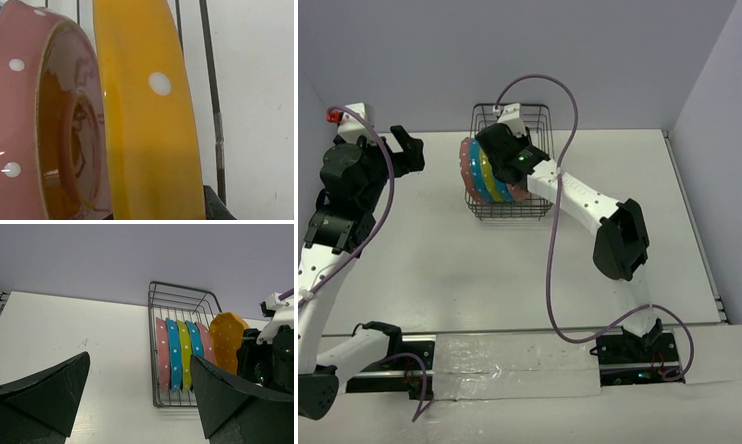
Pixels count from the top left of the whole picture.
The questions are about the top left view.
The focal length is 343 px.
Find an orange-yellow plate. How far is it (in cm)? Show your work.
Position in the image: (151, 145)
Opposite edges: (107, 158), (197, 148)
Apparent span = √((197 − 107)² + (158 − 148)²) = 91 px
True span ≈ 2.5 cm
Depth = focal length × true span / apparent span = 343 × 2.5 / 91 = 9.4 cm
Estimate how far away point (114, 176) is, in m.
0.086
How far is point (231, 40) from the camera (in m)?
0.433
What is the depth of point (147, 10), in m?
0.104
